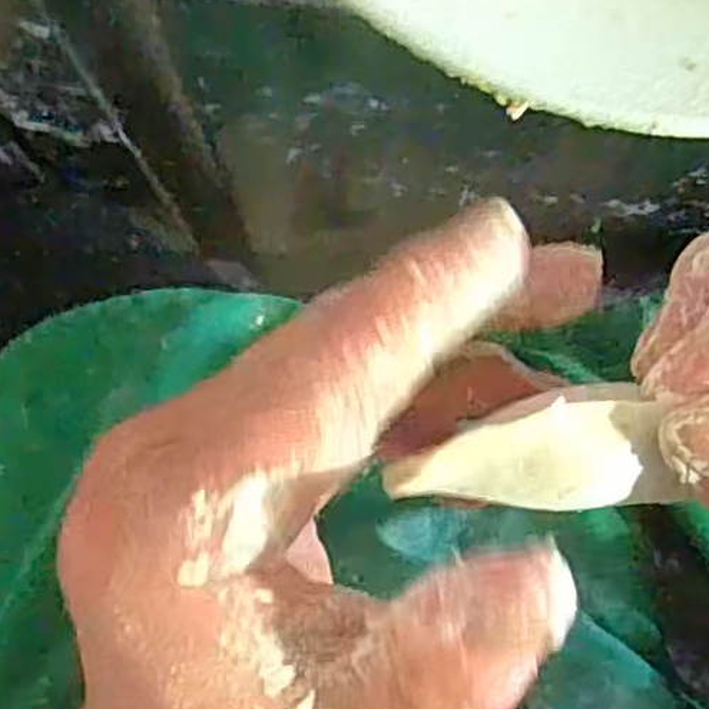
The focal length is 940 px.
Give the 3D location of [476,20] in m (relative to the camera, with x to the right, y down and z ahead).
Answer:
(0.032, -0.085, 0.245)

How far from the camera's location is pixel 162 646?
0.510ft

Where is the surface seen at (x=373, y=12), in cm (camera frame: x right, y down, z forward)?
(0.6, -8.3, 23.8)

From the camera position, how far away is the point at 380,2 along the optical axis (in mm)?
240

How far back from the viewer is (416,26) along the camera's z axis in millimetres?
240

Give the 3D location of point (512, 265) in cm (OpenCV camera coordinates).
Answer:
(2.8, -1.6, 16.6)

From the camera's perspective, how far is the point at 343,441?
0.515 ft

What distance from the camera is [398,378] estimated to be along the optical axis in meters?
0.16

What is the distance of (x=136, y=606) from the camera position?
15.5 cm

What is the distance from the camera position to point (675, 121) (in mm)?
238

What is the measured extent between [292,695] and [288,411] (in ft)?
0.17

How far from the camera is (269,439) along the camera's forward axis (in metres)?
0.15

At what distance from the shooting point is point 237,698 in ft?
0.52
